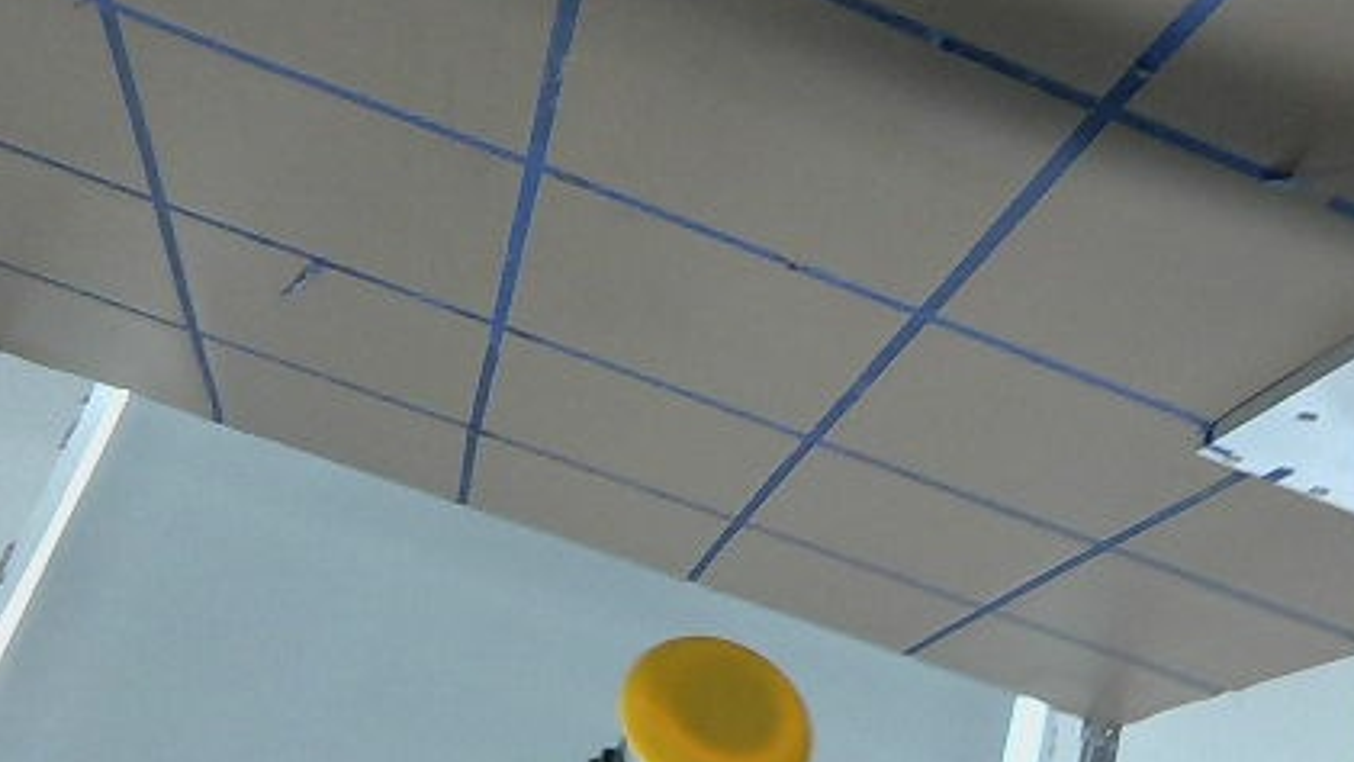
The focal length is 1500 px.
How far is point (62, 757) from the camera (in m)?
2.338
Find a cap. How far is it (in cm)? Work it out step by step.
Position in the image: (715, 718)
Endpoints: (622, 726), (812, 726)
Apparent span = 812 - 622 = 190 px
Physical span: about 4.3 cm
Depth = focal length * physical span / apparent span = 1500 * 4.3 / 190 = 33.9 cm
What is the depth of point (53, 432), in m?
2.484
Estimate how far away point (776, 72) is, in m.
0.703
